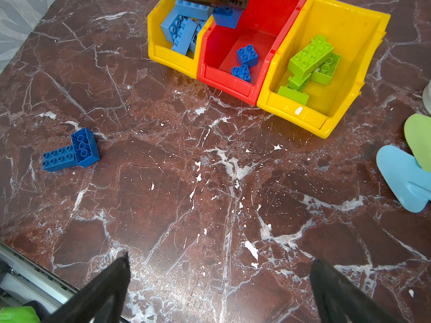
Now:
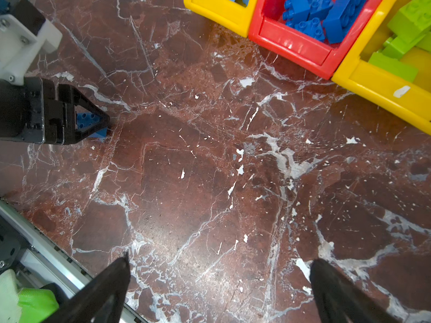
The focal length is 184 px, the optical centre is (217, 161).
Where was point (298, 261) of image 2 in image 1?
[246, 243]
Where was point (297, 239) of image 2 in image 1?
[245, 225]
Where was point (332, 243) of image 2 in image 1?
[269, 225]
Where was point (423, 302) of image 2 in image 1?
[335, 259]
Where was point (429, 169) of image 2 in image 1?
[329, 162]
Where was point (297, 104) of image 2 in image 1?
[237, 124]
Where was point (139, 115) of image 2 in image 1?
[115, 142]
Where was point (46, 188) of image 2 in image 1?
[28, 213]
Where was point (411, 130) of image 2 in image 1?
[315, 136]
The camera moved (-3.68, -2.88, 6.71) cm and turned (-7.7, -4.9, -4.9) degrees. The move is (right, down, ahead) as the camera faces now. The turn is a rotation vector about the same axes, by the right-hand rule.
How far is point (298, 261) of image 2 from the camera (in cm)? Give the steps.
In image 1: (246, 243)
Lens distortion: small, but non-square pixels can throw off triangulation
Depth by eye ≈ 21.7 cm
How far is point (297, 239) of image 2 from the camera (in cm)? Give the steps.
In image 1: (245, 225)
Lens distortion: small, but non-square pixels can throw off triangulation
Depth by eye ≈ 22.2 cm
